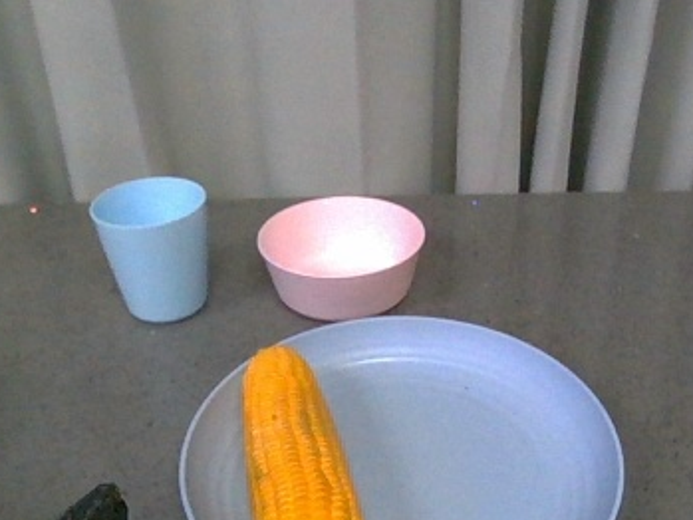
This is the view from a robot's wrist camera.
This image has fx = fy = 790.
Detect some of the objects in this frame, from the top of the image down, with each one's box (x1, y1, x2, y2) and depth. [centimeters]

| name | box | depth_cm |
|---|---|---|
| light blue cup | [89, 177, 208, 322] | 49.5 |
| pink bowl | [258, 196, 425, 322] | 60.2 |

